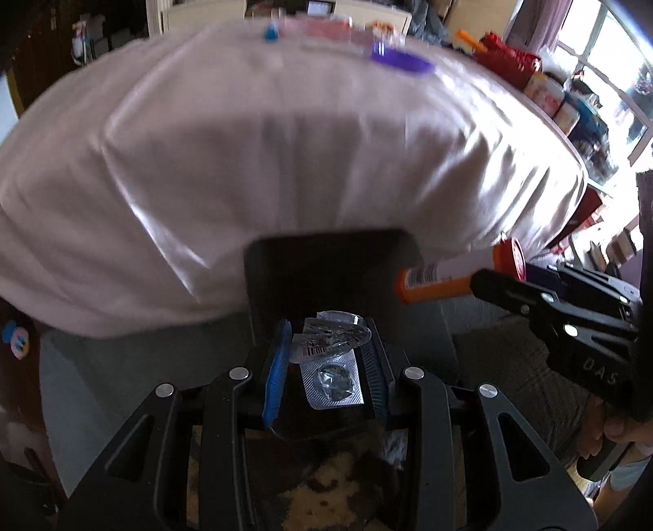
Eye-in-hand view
What's the range from the camera to the spot at pixel column 520, row 294, in centimetres? Answer in JSON.
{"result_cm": 9.9}
What distance is the spot at pixel column 415, row 114 from the camera at, in centimetres? Answer in JSON.
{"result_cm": 13.7}
Estimate the distance from the camera to the spot at pixel column 231, row 199. Measure in centimetres. Answer in JSON.
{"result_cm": 16.8}
distance from the spot at pixel column 520, row 294 to the spot at pixel column 415, row 294, in centimetres? Answer in JSON.
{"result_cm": 7.9}
Along the optical axis, what's the offset from the spot at pixel column 194, row 213 to the spot at pixel column 492, row 90, in centimetres? Answer in JSON.
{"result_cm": 10.1}
